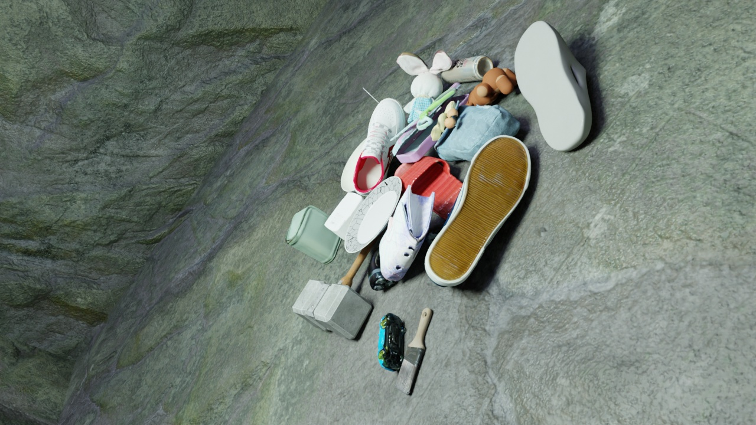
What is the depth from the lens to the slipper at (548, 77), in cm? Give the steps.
Opposite edges: (527, 27), (583, 141)
Actual size across the view ≈ 22.0 cm
Size in the image = √((583 − 527)² + (141 − 27)²) = 127 px
Focal length ≈ 540 px
Depth = focal length × actual size / size in the image = 540 × 22.0 / 127 = 93.5 cm
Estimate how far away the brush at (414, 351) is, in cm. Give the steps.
Opposite edges: (429, 308), (401, 391)
Actual size across the view ≈ 14.8 cm
Size in the image = √((429 − 401)² + (391 − 308)²) = 88 px
Depth = focal length × actual size / size in the image = 540 × 14.8 / 88 = 90.8 cm
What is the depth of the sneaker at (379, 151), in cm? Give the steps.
Opposite edges: (396, 100), (358, 192)
Actual size across the view ≈ 23.2 cm
Size in the image = √((396 − 358)² + (192 − 100)²) = 100 px
Depth = focal length × actual size / size in the image = 540 × 23.2 / 100 = 125.3 cm
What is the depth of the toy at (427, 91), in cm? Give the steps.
Opposite edges: (410, 53), (410, 123)
Actual size across the view ≈ 16.5 cm
Size in the image = 123 − 53 = 70 px
Depth = focal length × actual size / size in the image = 540 × 16.5 / 70 = 127.3 cm
